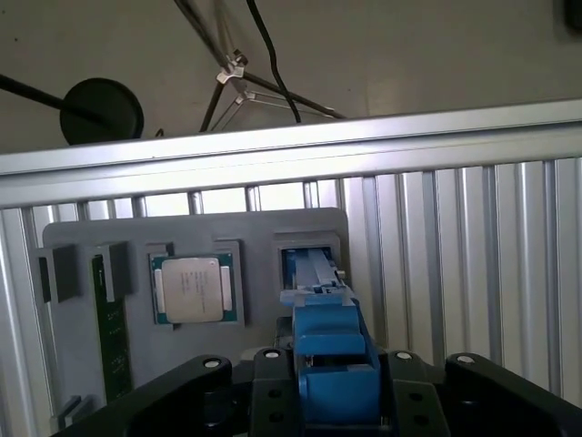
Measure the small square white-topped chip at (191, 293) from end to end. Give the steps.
Physical size ≈ 4.3 cm
Endpoints: (189, 257), (194, 322)
Size in the image = √((194 − 189)² + (322 − 257)²) = 65 px
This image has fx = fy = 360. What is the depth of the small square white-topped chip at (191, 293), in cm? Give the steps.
Depth = focal length × physical size / size in the image = 360 × 4.3 / 65 = 23.8 cm
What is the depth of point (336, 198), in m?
0.242
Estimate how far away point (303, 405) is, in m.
0.082
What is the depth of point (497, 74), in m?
1.001
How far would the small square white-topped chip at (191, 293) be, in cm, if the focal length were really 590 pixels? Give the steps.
Depth = focal length × physical size / size in the image = 590 × 4.3 / 65 = 39.0 cm
